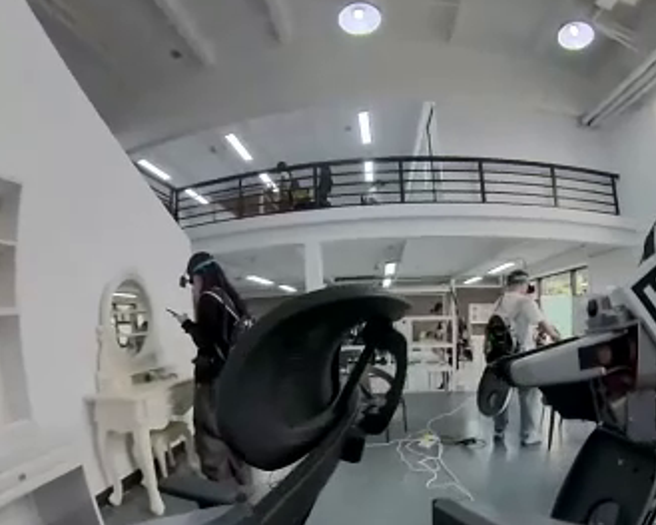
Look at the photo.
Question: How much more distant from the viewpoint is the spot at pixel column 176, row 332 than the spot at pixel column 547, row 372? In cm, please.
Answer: ~231 cm

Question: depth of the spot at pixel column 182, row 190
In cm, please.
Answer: ~552 cm

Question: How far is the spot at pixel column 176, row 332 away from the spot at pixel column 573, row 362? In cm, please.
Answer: ~286 cm

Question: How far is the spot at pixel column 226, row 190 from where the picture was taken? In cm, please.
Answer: ~537 cm

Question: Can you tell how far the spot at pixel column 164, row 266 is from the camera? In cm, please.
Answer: ~258 cm

